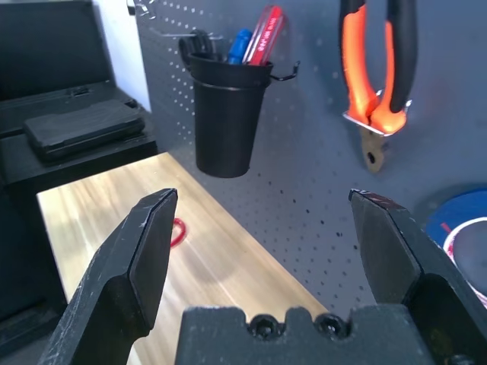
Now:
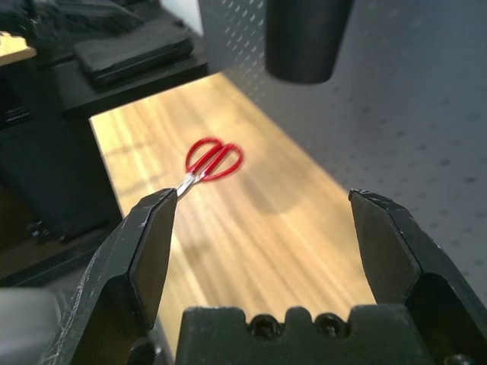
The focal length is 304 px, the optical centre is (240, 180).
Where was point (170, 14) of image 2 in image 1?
[124, 93]
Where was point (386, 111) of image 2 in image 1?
[295, 194]
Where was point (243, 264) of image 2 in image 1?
hidden
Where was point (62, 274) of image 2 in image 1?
out of view
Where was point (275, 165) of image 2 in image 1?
[214, 237]
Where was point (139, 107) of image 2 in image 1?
[88, 183]
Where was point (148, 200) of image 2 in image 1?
on the gripper
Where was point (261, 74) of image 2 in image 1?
hidden
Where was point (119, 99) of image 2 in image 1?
[67, 172]
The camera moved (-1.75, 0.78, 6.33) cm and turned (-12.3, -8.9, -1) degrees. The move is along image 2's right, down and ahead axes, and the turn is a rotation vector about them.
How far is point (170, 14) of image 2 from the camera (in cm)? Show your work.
Match in image 1: (124, 93)
Lens distortion: small
Without the rotation = (124, 93) rotated by (12.3, 8.9, 1) degrees = (170, 21)
Parallax in y = 21 − 14 = 7 px, too small to triangulate
Depth by eye ≈ 123.0 cm
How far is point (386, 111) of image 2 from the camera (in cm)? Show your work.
Match in image 1: (295, 194)
Lens distortion: small
Without the rotation = (295, 194) rotated by (12.3, 8.9, 1) degrees = (347, 129)
Parallax in x = 347 − 386 = -39 px
Pixels from centre = 347 − 240 = 107 px
Depth = (focal length × move right − pixels from centre × move ahead) ÷ parallax = (304 × (-1.75) − 107 × 6.33) ÷ (-39) = (-532 − 677.31) ÷ (-39) = -1209.31 ÷ (-39) = 31.0 cm
